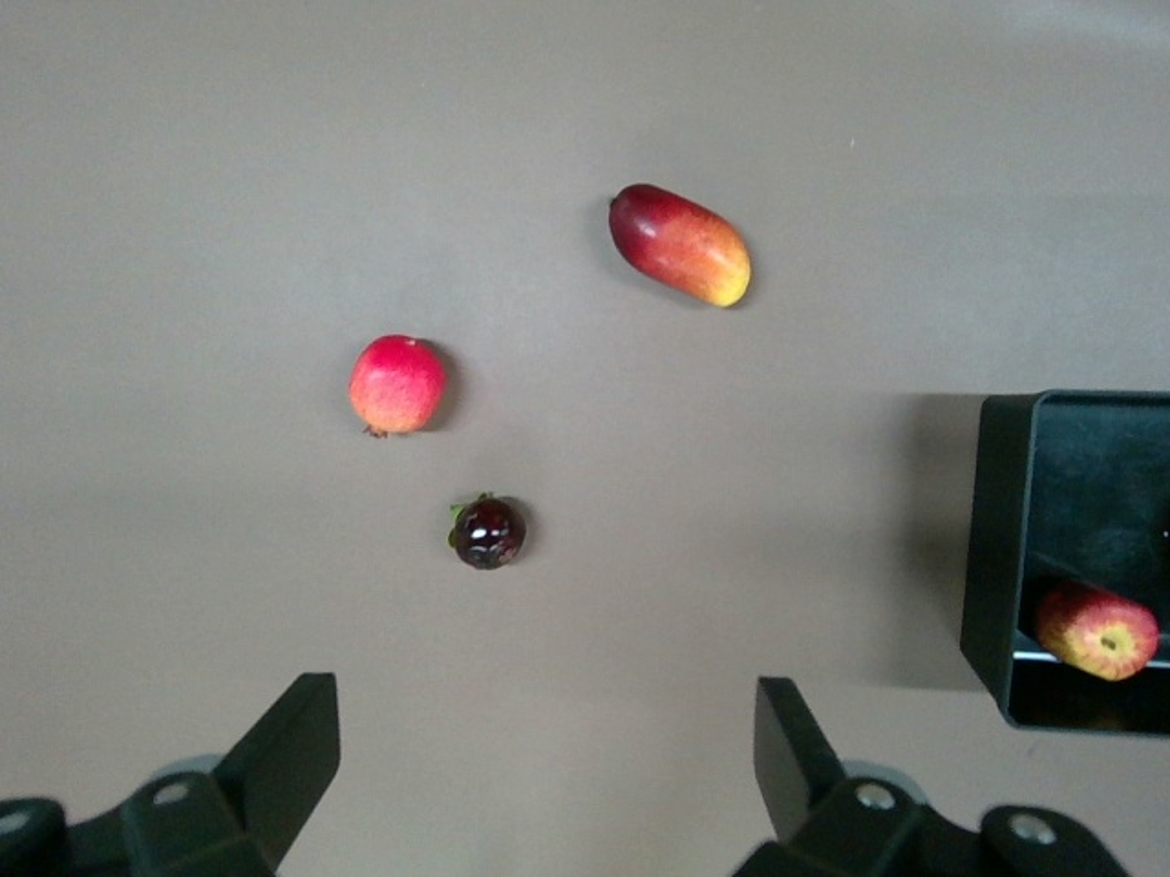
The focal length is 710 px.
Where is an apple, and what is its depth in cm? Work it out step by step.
Pixel: (1097, 631)
Opposite edges: (1078, 670), (1112, 593)
Apparent span = √((1112 − 1078)² + (670 − 593)²) = 84 px
Actual span ≈ 6.2 cm
Distance = focal length × actual span / apparent span = 710 × 6.2 / 84 = 52.4 cm
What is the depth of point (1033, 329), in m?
0.555
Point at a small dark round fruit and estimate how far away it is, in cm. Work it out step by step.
Pixel: (489, 530)
Opposite edges: (450, 533), (525, 533)
Apparent span = 525 − 450 = 75 px
Actual span ≈ 6.2 cm
Distance = focal length × actual span / apparent span = 710 × 6.2 / 75 = 58.7 cm
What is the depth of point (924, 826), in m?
0.101
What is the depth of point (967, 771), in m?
0.608
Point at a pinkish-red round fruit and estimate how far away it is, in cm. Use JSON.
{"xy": [397, 382], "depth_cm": 55.1}
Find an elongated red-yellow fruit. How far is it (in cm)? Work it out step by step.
Pixel: (680, 243)
Opposite edges: (609, 208), (749, 278)
Apparent span = √((749 − 609)² + (278 − 208)²) = 157 px
Actual span ≈ 12.0 cm
Distance = focal length × actual span / apparent span = 710 × 12.0 / 157 = 54.3 cm
